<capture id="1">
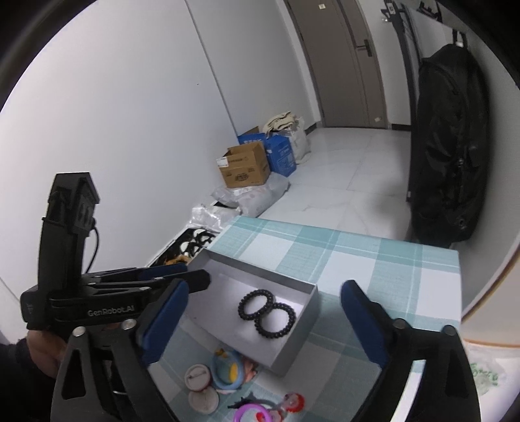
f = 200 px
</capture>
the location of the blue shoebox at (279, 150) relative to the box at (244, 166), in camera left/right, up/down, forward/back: 213 mm right, 167 mm up and 165 mm forward
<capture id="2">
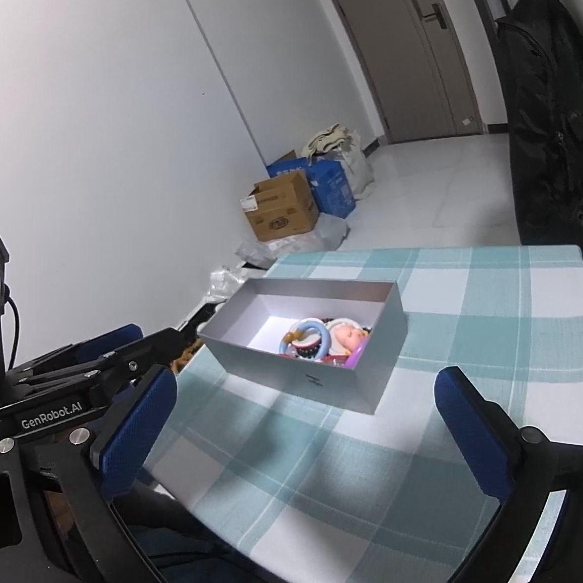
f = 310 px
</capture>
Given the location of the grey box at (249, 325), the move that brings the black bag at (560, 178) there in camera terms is 425 mm left, 197 mm down and 49 mm forward.
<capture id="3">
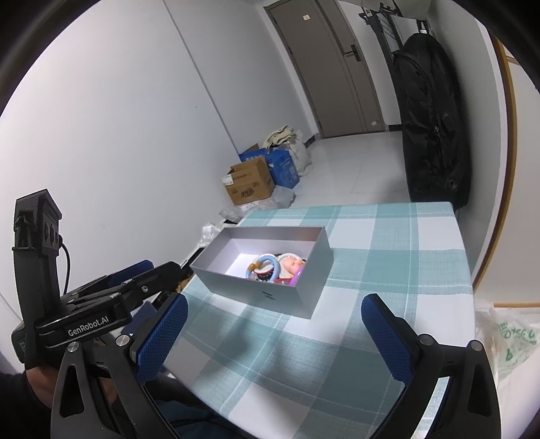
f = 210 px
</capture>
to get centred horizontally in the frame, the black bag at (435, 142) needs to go left.
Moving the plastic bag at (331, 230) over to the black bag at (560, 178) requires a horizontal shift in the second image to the right.
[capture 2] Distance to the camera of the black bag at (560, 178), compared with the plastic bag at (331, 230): closer.
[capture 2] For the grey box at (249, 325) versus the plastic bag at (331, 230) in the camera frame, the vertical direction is down.
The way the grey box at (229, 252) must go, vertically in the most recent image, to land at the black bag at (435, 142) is up.
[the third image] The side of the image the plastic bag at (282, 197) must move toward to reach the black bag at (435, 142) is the right.
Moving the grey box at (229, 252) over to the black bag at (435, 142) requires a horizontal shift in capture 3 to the right.
